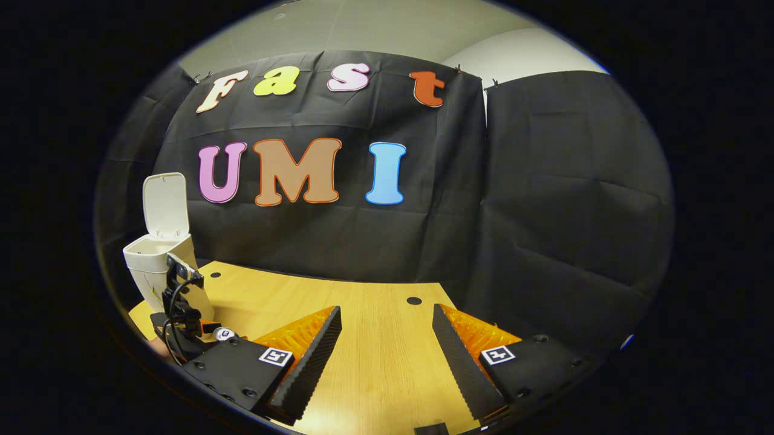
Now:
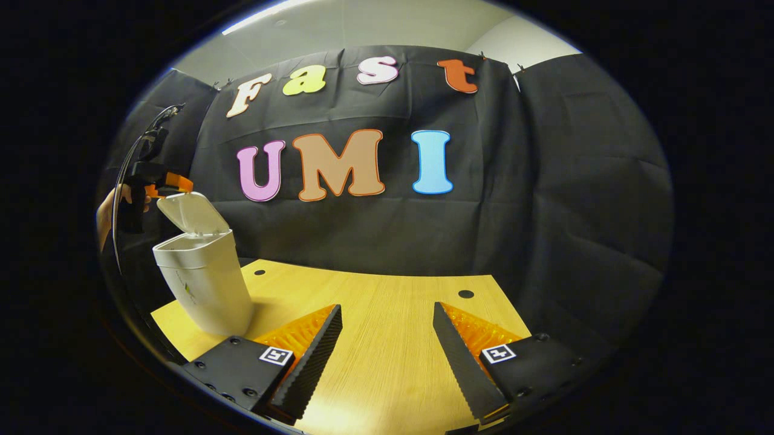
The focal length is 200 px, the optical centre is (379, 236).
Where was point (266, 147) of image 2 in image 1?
[227, 148]
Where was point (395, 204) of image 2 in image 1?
[347, 212]
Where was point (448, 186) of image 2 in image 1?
[399, 197]
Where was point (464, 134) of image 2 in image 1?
[420, 148]
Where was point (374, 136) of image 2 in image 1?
[333, 145]
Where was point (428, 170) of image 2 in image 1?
[381, 181]
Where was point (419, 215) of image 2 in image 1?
[369, 224]
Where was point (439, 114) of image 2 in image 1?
[399, 127]
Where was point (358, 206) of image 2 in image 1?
[312, 212]
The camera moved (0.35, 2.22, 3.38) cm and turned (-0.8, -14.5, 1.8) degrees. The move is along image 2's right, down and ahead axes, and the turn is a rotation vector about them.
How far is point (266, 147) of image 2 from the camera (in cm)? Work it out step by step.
Match in image 1: (227, 148)
Lens distortion: too large to triangulate
Depth ≈ 70.5 cm
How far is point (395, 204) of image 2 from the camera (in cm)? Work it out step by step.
Match in image 1: (347, 212)
Lens distortion: small
Without the rotation = (347, 212) rotated by (0.8, 14.5, -1.8) degrees = (397, 210)
Shift in y = 210 - 204 = 6 px, too small to triangulate
Depth ≈ 73.0 cm
